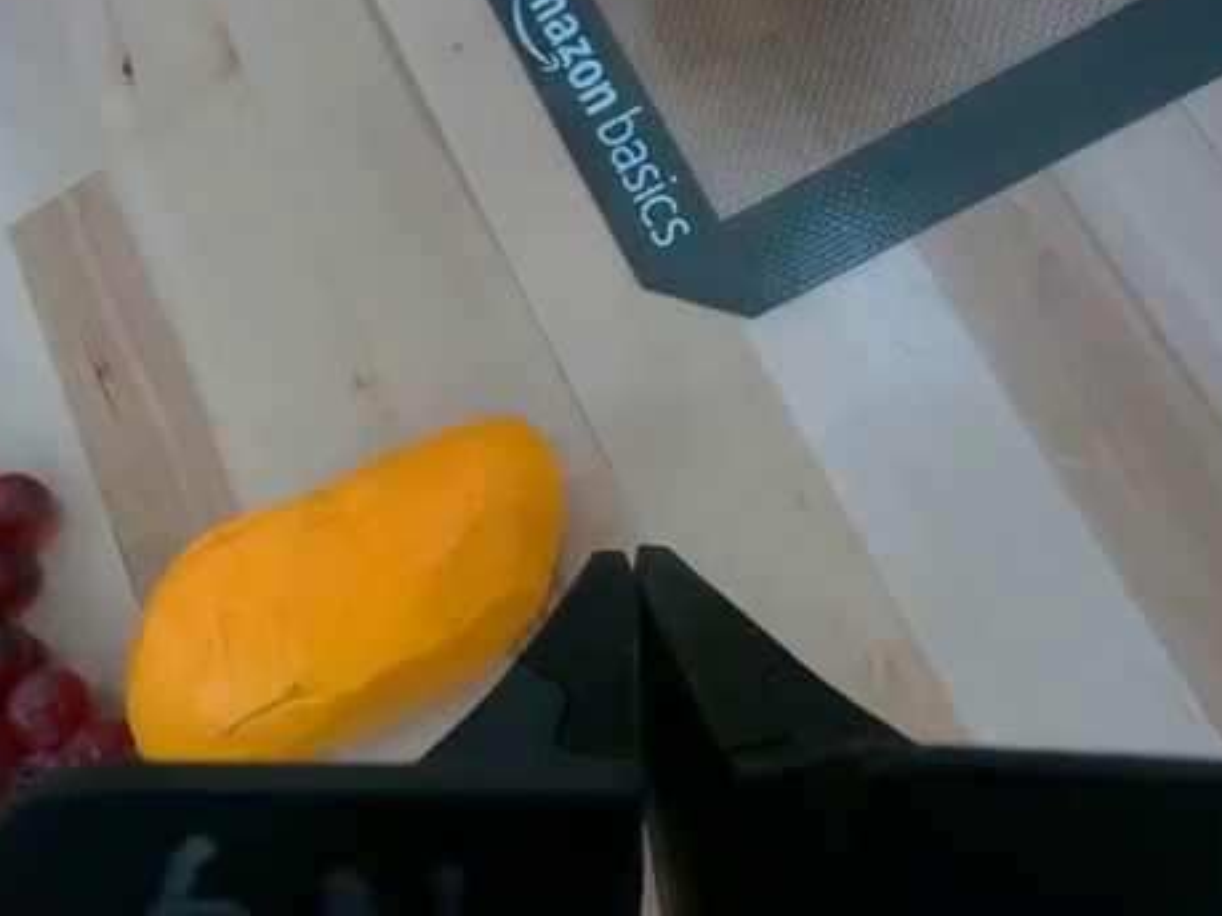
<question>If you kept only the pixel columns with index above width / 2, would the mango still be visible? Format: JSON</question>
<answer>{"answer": "no"}</answer>
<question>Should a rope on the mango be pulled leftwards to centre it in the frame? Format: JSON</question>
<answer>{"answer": "no"}</answer>
